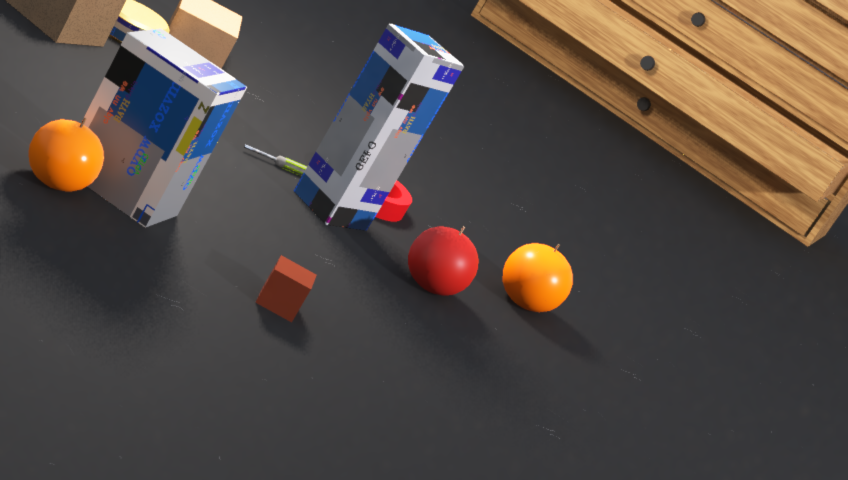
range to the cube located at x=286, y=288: 1.47 metres.
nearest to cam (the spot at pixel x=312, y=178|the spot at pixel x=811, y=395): The spot at pixel x=312, y=178.
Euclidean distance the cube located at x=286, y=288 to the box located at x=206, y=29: 0.61 metres.
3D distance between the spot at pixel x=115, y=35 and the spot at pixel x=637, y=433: 0.79 metres.
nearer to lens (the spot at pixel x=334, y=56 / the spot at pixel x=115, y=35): The spot at pixel x=115, y=35.
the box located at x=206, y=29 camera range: 1.98 metres.
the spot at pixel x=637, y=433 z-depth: 1.70 metres.
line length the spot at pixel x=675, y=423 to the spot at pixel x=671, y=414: 0.02 metres.
